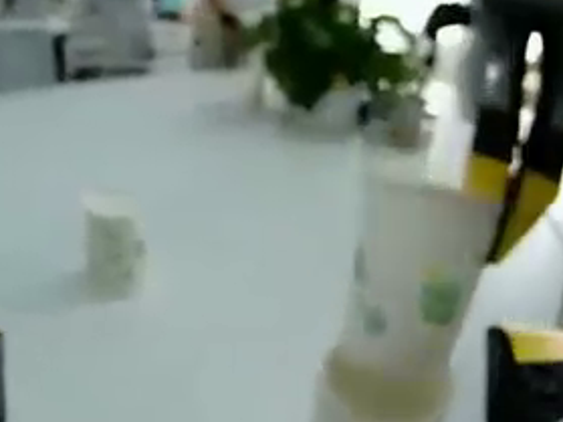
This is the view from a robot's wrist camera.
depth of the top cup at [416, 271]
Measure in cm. 17 centimeters
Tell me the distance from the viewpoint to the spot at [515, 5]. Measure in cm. 18 centimeters
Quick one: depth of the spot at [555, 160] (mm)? 176 millimeters
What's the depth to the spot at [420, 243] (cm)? 17 centimeters
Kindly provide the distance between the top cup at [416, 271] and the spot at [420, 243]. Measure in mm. 12 millimeters
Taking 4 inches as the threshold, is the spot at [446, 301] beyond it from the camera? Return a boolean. true
